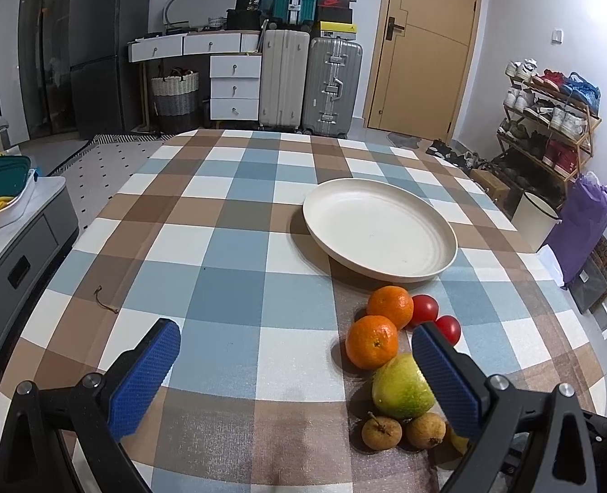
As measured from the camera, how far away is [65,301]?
197 millimetres

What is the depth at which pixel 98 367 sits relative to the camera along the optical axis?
0.161 meters

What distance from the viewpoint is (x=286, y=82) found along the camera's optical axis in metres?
1.603

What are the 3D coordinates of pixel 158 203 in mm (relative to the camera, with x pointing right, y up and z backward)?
(-194, 58, -336)

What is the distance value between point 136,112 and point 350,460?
2.403 meters

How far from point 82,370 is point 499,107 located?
2598 millimetres

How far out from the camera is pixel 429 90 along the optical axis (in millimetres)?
2024

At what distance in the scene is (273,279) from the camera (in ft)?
0.868

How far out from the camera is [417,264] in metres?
0.303

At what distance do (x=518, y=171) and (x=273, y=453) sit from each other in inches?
74.72

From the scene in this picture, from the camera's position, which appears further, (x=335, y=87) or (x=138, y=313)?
(x=335, y=87)

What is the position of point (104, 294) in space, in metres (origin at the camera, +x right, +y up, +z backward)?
(-0.191, -0.048, -0.215)

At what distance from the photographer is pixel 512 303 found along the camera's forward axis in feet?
0.895

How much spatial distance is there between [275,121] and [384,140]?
0.894 meters

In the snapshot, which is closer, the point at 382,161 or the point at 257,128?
the point at 382,161

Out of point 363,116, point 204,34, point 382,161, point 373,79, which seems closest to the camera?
point 382,161

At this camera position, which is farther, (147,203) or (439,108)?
(439,108)

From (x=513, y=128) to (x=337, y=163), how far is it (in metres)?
1.576

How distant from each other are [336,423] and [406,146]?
225.5 centimetres

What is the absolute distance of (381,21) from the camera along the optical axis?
1633 mm

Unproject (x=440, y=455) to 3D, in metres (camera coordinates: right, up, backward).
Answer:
(0.104, -0.157, -0.145)

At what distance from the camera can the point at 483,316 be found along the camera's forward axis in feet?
0.837

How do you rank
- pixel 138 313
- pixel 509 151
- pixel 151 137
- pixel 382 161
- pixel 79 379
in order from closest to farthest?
pixel 79 379 → pixel 138 313 → pixel 382 161 → pixel 509 151 → pixel 151 137
